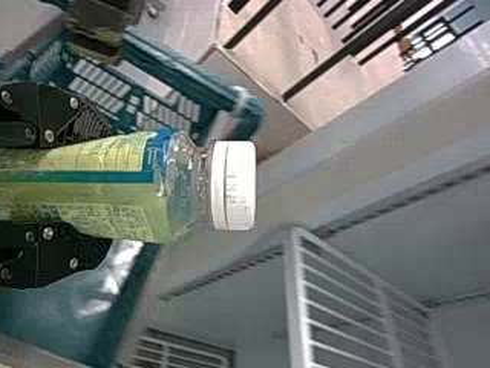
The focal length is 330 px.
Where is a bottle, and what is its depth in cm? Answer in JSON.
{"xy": [137, 186], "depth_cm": 13.5}
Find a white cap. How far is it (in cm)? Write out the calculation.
Location: (233, 190)
Edges: (232, 141), (232, 229)
Span in the image = 229 − 141 = 88 px
Physical span ≈ 3.9 cm
Depth = focal length × physical span ÷ span in the image = 330 × 3.9 ÷ 88 = 14.6 cm
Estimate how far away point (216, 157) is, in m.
0.14
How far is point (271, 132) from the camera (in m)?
1.23
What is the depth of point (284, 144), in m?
1.27
